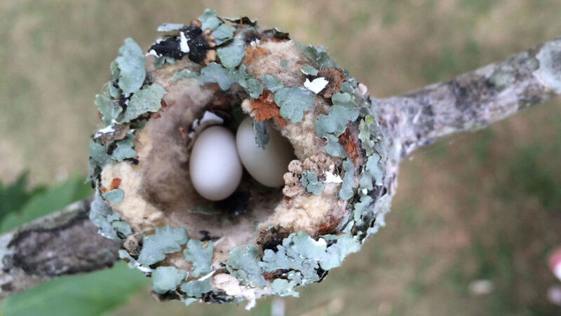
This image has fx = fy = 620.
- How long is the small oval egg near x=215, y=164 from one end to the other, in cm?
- That's around 1.2 cm.
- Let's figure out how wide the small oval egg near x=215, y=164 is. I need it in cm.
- Probably around 0.8 cm.
